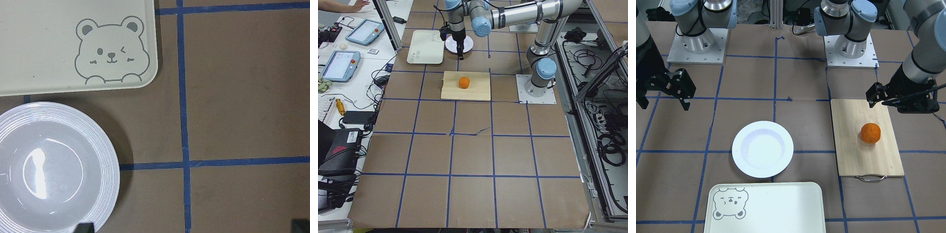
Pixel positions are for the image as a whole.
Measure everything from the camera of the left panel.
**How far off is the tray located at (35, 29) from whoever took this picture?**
The camera is 0.498 metres from the tray located at (35, 29).

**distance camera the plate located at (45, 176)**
The plate located at (45, 176) sits about 0.508 metres away.

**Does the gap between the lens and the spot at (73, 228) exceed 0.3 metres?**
Yes.

